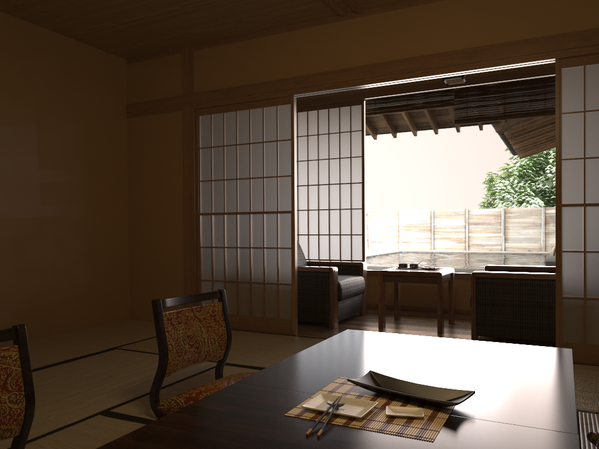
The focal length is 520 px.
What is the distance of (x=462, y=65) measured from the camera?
11.7 feet

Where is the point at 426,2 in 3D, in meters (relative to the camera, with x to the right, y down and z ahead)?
(0.90, -1.65, 3.68)

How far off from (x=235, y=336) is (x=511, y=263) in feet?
16.1

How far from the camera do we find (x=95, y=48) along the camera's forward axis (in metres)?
4.65

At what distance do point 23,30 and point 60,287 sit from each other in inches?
81.1

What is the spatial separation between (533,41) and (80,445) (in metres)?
3.43

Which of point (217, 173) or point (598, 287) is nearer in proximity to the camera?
point (598, 287)

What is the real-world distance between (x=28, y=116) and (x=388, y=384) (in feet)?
12.2

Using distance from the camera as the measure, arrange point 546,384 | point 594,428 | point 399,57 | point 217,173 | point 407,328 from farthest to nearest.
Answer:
1. point 217,173
2. point 407,328
3. point 399,57
4. point 594,428
5. point 546,384

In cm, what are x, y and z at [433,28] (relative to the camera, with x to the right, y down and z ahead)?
(94, -146, 366)

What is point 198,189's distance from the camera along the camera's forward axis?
15.2ft

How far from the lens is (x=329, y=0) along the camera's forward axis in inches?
145

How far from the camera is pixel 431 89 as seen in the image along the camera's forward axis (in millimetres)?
5321

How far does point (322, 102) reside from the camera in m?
5.88

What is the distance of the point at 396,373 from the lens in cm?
179

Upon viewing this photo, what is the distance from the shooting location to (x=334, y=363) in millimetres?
1937

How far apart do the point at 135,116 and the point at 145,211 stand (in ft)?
3.01

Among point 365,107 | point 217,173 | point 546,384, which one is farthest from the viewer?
point 217,173

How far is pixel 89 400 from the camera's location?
2611mm

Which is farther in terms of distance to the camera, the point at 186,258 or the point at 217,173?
the point at 217,173

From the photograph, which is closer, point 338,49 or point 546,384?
point 546,384

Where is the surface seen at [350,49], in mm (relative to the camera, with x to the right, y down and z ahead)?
(390, -1413, 3948)

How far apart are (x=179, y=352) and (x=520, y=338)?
254cm
